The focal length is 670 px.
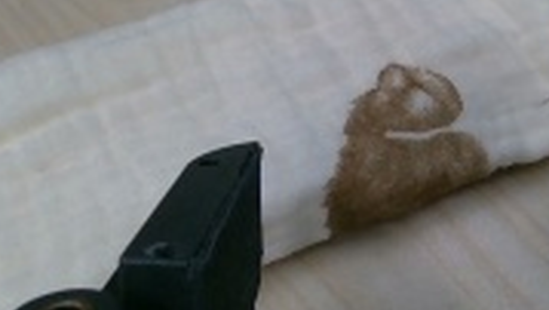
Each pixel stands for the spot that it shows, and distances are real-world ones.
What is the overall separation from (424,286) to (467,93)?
4.7 cm

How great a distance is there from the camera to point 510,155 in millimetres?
149

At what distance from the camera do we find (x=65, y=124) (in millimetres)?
178

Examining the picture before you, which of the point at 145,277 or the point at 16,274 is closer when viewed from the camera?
the point at 145,277

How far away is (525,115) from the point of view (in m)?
0.152

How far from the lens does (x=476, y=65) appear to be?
6.20 inches

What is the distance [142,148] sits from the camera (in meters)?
0.169

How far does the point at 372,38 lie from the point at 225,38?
0.040 metres

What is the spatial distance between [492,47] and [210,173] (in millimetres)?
98

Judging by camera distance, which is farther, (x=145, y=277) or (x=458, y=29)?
(x=458, y=29)

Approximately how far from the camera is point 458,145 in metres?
0.148

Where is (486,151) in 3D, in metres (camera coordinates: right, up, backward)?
(0.049, 0.001, -0.149)

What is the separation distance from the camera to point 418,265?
14.3cm

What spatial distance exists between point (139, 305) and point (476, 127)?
10.3 centimetres

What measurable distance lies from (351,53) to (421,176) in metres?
0.039

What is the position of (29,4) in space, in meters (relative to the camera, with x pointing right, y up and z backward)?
(-0.070, 0.044, -0.203)

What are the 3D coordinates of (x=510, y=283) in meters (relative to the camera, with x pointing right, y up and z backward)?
(0.050, -0.027, -0.137)

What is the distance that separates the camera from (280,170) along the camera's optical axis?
0.154m

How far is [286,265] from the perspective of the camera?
0.485ft

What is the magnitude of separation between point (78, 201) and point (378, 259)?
0.073m
